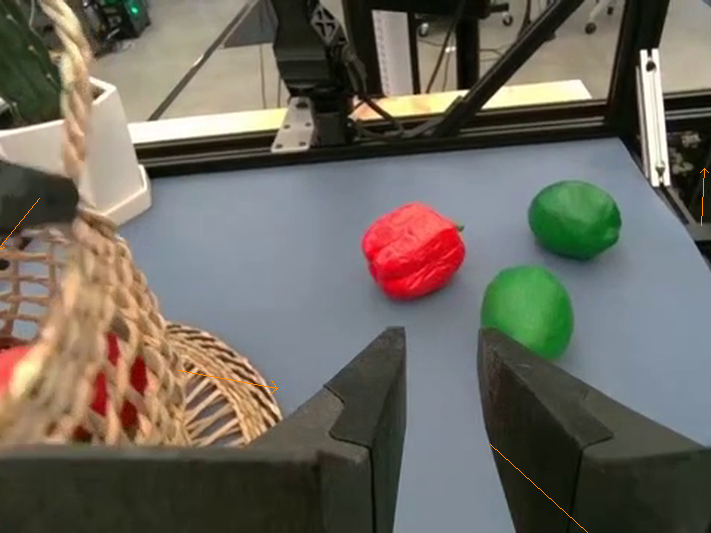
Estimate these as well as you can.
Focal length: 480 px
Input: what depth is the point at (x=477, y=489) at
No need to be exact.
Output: Around 30 cm.
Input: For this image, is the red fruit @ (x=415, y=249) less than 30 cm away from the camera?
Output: nope
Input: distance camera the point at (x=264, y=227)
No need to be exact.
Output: I'd say 55 cm.
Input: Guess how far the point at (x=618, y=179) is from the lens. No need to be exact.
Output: 51 cm or so.
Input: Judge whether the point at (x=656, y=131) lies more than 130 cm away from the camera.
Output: nope
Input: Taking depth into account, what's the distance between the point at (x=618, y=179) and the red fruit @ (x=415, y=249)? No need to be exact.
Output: Somewhere around 28 cm.
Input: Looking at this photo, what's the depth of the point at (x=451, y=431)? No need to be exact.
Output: Close to 33 cm.
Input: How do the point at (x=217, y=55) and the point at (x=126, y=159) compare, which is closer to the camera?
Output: Going with the point at (x=126, y=159).
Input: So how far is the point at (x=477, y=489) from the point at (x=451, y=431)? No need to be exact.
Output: About 4 cm, straight-line.
